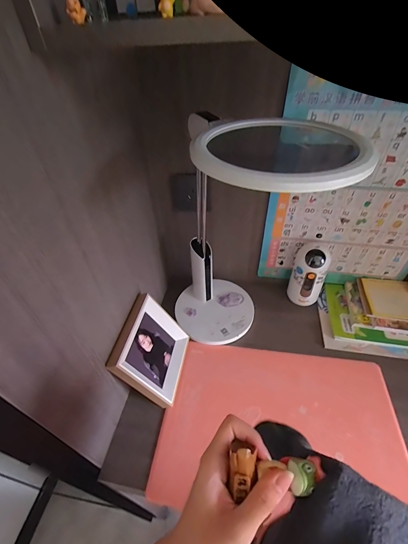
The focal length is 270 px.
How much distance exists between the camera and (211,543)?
184 millimetres

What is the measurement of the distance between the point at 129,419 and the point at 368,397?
0.50 m

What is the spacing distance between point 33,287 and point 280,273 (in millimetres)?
628

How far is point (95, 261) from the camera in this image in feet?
1.38

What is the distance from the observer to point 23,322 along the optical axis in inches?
11.58

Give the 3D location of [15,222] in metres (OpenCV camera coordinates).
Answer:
(-0.194, -0.051, 0.274)

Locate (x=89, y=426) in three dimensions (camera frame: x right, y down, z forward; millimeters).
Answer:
(-191, 258, 444)

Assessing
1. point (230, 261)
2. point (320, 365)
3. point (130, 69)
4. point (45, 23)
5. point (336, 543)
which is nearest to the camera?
point (336, 543)

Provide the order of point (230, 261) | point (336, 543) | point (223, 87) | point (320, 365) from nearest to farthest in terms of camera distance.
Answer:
point (336, 543)
point (223, 87)
point (320, 365)
point (230, 261)

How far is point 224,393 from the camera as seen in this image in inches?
23.41

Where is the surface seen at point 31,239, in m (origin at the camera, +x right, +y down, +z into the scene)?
(-0.195, -0.036, 0.302)

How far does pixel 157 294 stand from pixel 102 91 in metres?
0.46

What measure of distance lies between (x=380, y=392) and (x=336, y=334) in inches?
5.75

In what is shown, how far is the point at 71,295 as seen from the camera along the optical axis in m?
0.37

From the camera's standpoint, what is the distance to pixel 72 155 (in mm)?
336

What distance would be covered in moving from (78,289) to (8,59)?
258 millimetres

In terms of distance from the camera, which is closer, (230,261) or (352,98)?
(352,98)

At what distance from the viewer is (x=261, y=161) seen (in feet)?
1.82

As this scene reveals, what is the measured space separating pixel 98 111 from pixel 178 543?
19.76 inches

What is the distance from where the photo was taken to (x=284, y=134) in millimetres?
538

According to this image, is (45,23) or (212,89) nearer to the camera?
(45,23)

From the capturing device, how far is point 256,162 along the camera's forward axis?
0.55m
